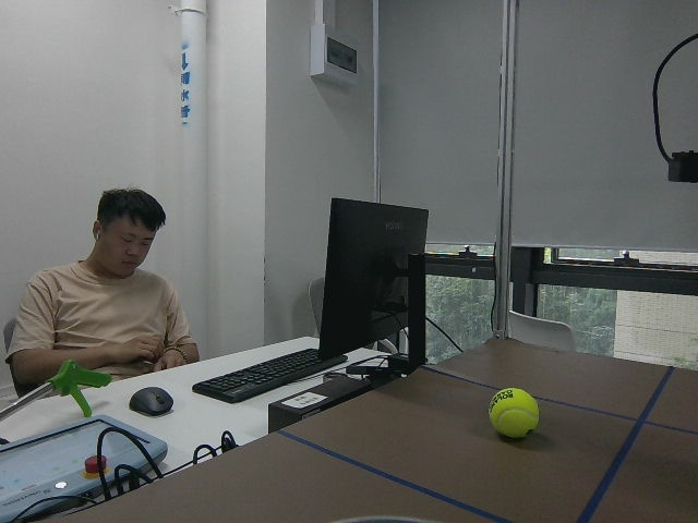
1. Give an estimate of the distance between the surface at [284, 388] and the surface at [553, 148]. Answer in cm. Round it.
~182 cm
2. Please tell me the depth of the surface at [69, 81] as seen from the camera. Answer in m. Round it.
~2.07 m
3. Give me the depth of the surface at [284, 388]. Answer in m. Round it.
~1.20 m
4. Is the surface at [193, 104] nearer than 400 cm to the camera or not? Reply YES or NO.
YES
